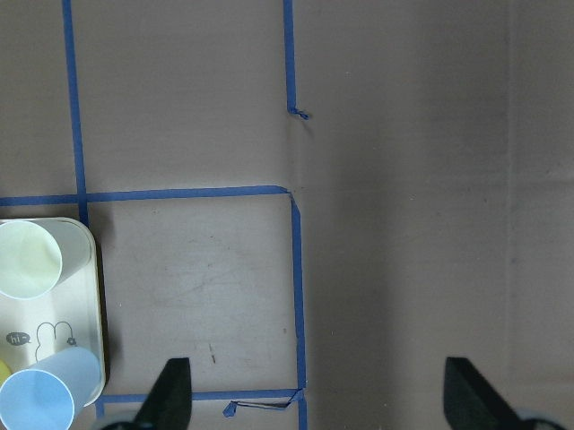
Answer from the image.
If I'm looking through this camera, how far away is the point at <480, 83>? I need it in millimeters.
452 mm.
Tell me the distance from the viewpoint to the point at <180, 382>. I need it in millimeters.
131 mm.
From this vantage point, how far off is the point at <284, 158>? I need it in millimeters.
463 mm.
